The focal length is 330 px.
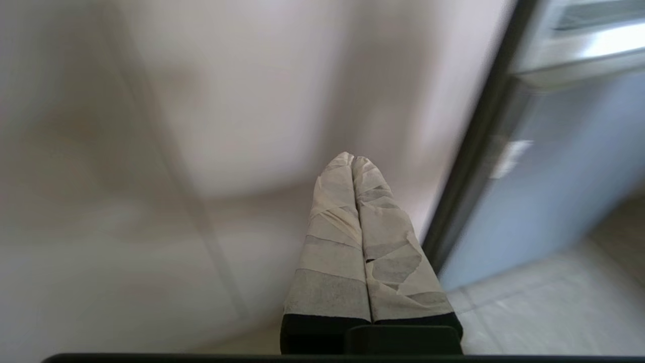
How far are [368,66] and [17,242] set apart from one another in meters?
0.56

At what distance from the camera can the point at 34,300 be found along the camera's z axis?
0.56 meters

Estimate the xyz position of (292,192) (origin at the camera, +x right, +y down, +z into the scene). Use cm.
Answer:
(-5.6, 1.1, 59.1)

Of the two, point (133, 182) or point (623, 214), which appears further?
point (623, 214)

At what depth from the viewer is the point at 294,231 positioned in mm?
680

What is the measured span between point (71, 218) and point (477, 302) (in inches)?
43.40

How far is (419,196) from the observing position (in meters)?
0.75

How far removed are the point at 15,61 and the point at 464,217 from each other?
2.608ft

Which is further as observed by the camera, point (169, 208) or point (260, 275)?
point (260, 275)

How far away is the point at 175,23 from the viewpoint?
1.110 ft

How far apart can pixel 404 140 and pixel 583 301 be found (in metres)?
0.96

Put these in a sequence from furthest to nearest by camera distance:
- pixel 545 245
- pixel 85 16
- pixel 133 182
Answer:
pixel 545 245 → pixel 133 182 → pixel 85 16

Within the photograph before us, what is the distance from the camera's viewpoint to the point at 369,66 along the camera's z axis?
458 mm

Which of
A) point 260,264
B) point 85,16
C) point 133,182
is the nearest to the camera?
point 85,16

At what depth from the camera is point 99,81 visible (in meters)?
0.35

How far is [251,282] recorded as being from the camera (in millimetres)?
771

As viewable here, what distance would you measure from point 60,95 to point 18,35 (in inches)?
2.45

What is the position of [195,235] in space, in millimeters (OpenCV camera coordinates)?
(-228, 87, 584)

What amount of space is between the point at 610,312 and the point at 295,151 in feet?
3.90

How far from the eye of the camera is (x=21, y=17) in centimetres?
29.5

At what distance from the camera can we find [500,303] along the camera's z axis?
106.0 centimetres

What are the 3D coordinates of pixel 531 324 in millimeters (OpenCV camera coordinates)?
(655, 433, 1019)

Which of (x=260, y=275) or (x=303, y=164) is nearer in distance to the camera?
(x=303, y=164)
